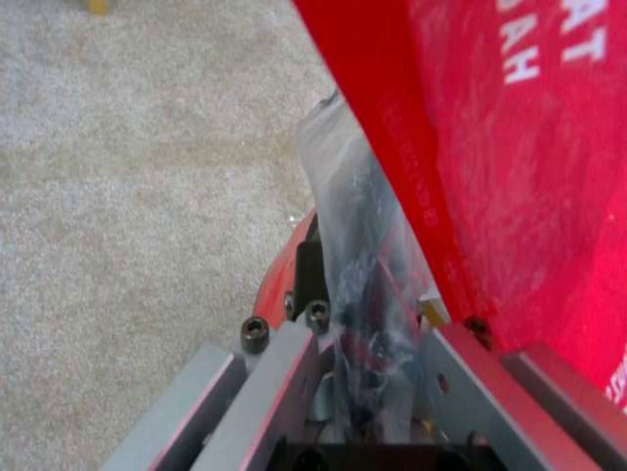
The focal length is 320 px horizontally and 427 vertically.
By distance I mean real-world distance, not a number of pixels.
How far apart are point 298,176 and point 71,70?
0.363 meters

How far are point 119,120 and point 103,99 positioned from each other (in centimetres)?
3.8

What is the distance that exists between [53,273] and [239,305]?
0.206m

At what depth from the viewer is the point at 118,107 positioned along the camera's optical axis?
0.478 meters

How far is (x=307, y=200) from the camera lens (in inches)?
21.10

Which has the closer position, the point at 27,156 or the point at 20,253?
the point at 20,253

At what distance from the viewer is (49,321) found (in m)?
0.332

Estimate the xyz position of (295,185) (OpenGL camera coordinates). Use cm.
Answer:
(-2.9, 6.3, -54.2)

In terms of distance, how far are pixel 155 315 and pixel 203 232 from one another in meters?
0.106

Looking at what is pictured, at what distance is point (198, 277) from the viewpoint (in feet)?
1.354

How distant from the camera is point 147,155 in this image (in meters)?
0.461

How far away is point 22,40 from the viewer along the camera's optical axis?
0.466m

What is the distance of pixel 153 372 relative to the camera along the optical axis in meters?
0.349

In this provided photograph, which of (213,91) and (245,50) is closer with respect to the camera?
(213,91)

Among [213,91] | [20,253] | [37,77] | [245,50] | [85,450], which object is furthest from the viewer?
[245,50]

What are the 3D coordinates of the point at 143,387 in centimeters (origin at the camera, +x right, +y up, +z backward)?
(-18.2, -12.3, -34.0)

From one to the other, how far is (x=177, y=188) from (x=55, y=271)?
0.528 ft

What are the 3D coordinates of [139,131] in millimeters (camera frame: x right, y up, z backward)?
(-258, 116, -474)

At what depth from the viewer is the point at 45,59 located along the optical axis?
1.529ft

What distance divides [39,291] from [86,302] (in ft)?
0.149

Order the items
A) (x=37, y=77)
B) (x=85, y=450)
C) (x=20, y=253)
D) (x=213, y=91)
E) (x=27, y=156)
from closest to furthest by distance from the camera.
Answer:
(x=85, y=450)
(x=20, y=253)
(x=27, y=156)
(x=37, y=77)
(x=213, y=91)

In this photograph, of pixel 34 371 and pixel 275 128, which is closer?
pixel 34 371

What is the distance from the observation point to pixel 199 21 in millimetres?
635
